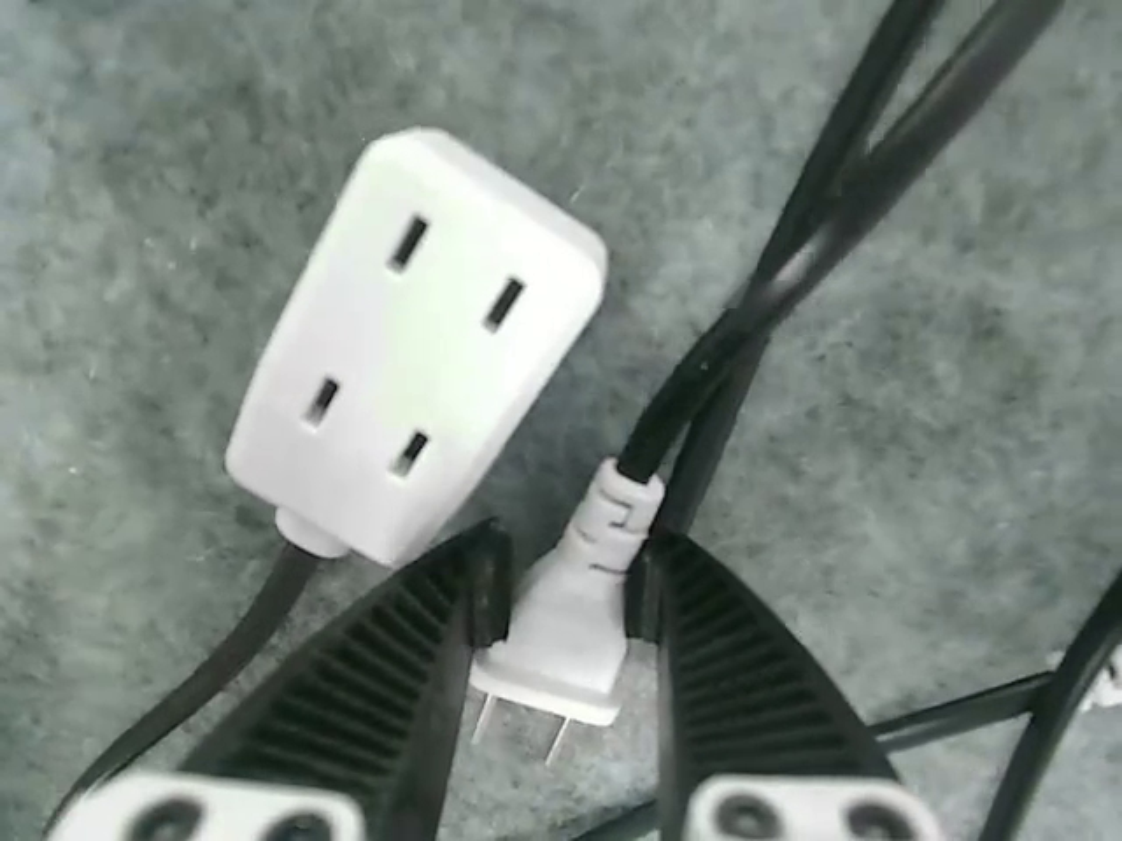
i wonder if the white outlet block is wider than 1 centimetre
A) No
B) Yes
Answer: B) Yes
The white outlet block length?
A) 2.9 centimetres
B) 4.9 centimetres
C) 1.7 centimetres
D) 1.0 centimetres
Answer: B) 4.9 centimetres
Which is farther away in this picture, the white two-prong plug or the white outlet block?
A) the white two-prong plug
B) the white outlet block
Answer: A) the white two-prong plug
